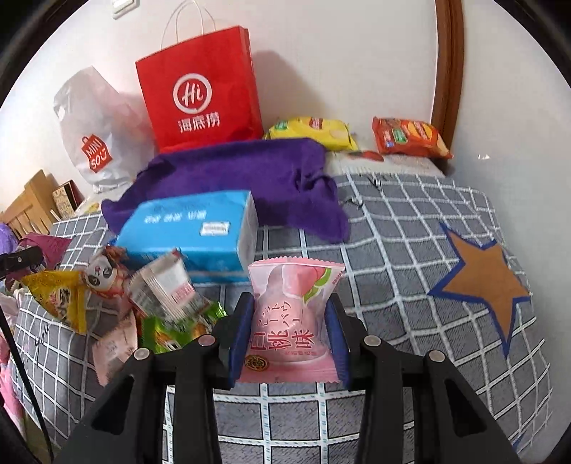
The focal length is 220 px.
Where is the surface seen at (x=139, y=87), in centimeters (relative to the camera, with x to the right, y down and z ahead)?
(-38.1, -38.3, 38.8)

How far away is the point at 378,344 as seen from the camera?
7.0cm

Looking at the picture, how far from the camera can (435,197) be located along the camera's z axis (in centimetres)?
29.5

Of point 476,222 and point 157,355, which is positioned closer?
point 157,355

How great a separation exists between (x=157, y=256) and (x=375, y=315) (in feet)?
0.69

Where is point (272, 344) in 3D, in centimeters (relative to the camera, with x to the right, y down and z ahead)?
(-0.6, 4.8, 8.6)

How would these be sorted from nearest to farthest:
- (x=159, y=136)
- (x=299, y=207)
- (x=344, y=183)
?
1. (x=299, y=207)
2. (x=344, y=183)
3. (x=159, y=136)

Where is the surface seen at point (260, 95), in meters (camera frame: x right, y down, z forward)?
(-0.059, -0.321, 0.448)

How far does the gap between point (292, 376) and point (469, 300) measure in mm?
209

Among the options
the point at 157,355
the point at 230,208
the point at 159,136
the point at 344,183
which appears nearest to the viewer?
the point at 157,355

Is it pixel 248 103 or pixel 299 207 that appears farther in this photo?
pixel 248 103

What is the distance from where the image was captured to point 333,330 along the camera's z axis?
8.6cm

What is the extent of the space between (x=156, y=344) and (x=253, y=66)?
534 mm

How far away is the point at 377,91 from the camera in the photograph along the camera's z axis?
42.7cm

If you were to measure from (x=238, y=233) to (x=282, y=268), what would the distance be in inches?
3.49

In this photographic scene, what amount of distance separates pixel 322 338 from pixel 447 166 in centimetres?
61.8

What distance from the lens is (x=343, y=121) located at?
0.48 meters

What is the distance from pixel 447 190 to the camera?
30.8 centimetres

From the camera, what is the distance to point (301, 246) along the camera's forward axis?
24.3 centimetres

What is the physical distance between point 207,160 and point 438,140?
1.702 ft

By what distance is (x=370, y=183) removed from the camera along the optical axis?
0.32m

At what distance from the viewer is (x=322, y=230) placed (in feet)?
0.82

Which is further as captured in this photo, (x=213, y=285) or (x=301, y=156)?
(x=301, y=156)
